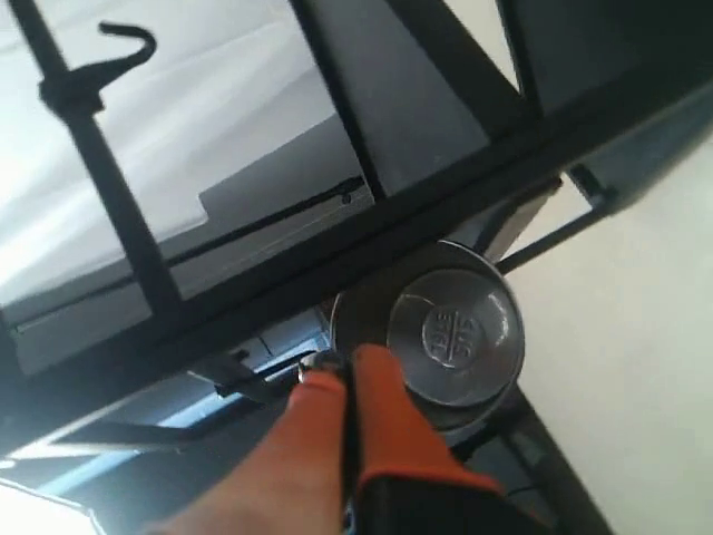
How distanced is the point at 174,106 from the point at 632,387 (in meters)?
0.686

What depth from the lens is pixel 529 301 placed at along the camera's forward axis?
72.0cm

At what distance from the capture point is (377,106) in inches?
13.85

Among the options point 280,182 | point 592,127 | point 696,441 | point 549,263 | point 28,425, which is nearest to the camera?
point 28,425

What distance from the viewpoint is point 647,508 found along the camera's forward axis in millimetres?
664

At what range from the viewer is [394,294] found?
249 mm

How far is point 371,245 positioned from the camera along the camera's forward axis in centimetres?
20.1

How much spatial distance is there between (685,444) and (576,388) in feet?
0.554

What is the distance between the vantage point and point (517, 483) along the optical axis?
1651 millimetres

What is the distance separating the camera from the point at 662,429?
568 mm

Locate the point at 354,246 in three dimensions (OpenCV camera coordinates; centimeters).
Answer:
(0.0, 0.1, 20.2)

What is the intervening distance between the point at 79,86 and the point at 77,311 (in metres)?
1.026

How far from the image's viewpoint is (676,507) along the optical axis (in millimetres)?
602

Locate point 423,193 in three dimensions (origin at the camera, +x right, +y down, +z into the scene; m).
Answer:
(0.026, -0.019, 0.209)

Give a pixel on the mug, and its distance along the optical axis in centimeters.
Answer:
(457, 328), 24.3 centimeters

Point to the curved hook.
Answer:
(148, 46)

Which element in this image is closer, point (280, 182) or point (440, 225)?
point (440, 225)

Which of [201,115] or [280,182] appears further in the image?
[280,182]

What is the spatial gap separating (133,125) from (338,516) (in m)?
0.816
